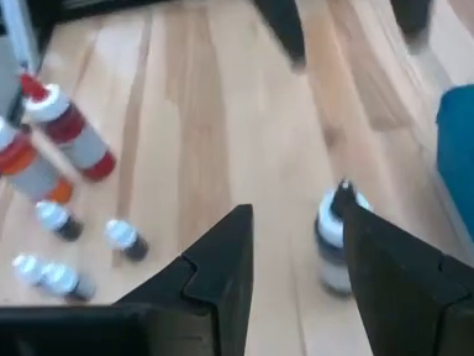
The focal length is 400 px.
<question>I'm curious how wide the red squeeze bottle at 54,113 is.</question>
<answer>Approx. 1.2 in.</answer>
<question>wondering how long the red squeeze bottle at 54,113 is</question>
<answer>Approx. 4.5 in.</answer>
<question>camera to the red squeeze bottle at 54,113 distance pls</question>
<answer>Approx. 12.2 in.</answer>
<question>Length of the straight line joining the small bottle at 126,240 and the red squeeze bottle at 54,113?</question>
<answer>Approx. 4.5 in.</answer>
